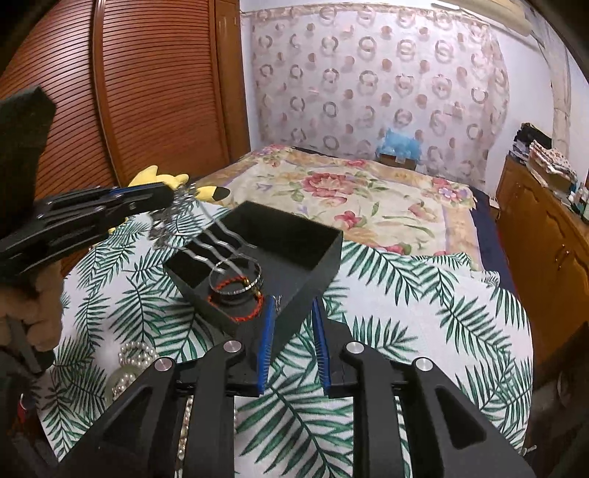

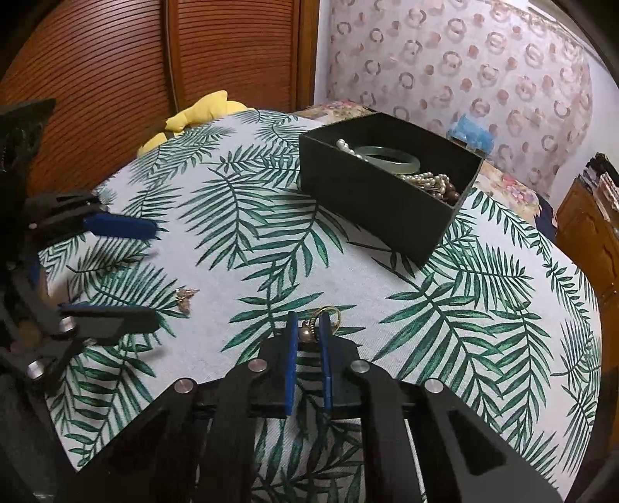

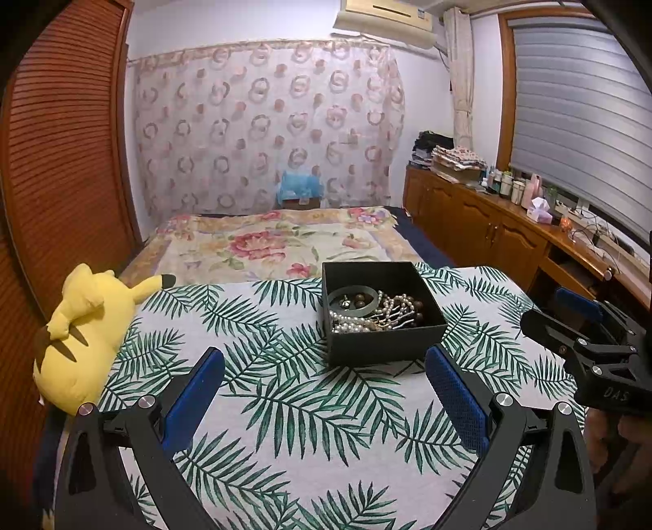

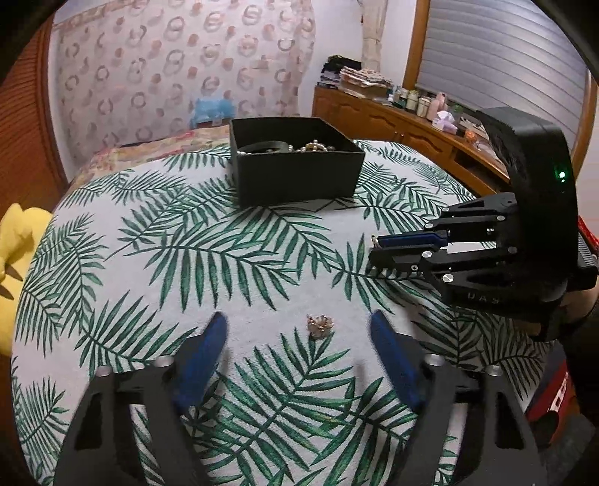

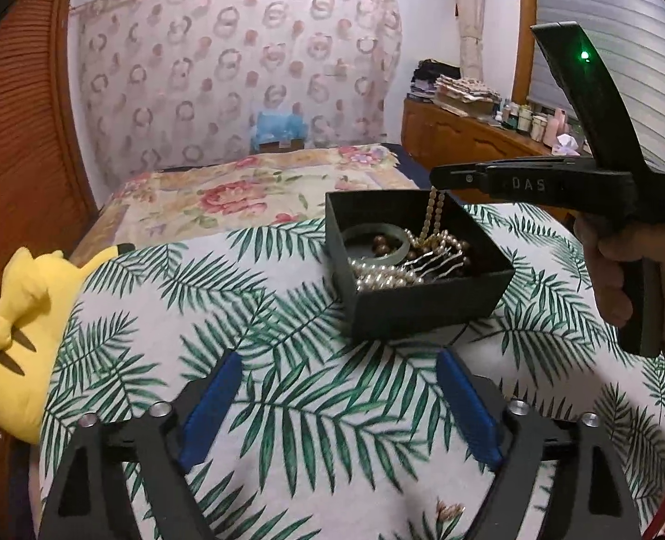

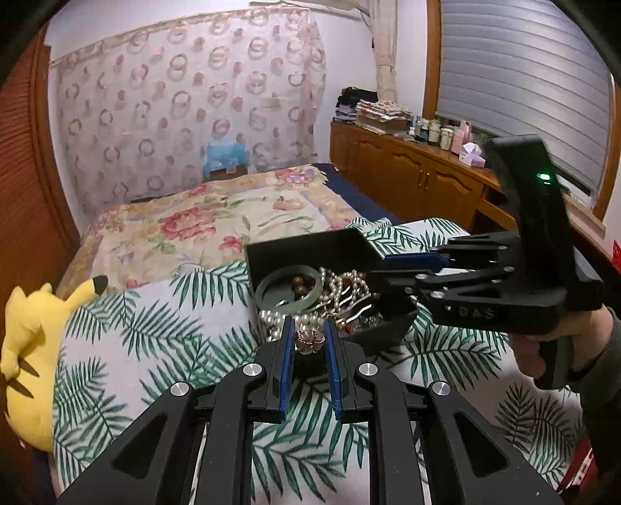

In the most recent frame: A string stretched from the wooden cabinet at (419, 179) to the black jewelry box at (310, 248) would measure 135.3 cm.
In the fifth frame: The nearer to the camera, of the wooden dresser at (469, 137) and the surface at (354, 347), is the surface at (354, 347).
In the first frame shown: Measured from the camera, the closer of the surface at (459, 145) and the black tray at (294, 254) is the black tray at (294, 254).
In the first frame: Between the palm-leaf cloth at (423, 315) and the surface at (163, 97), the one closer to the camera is the palm-leaf cloth at (423, 315).
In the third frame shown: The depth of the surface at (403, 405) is 22.4 cm.
